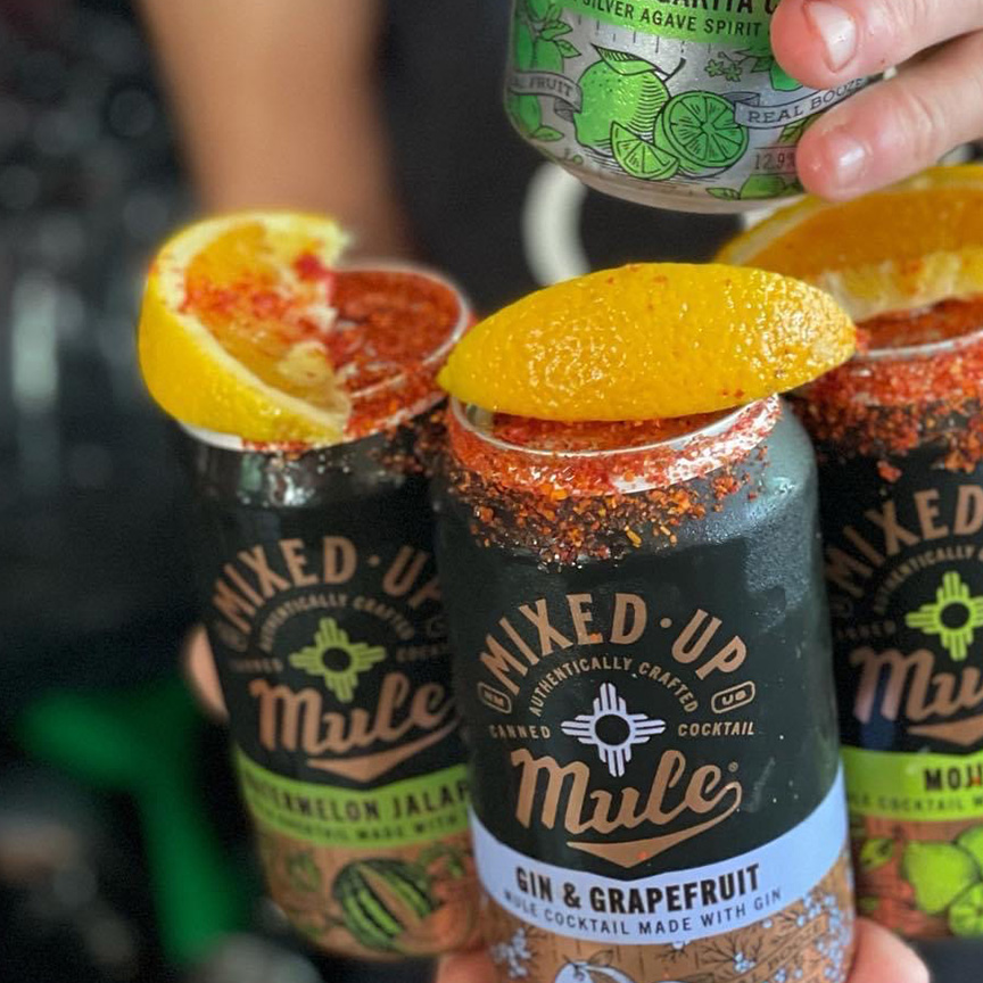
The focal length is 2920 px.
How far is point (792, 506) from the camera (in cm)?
50.2
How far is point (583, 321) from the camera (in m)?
0.50
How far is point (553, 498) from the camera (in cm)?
49.3
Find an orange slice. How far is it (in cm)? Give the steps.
Position in the image: (650, 345)
Opposite edges: (443, 370), (850, 322)
Span in pixels = sqrt((850 - 443)**2 + (370 - 322)**2) = 410 px
Actual span ~ 7.0 cm
Depth = focal length * actual span / span in pixels = 2920 * 7.0 / 410 = 49.9 cm
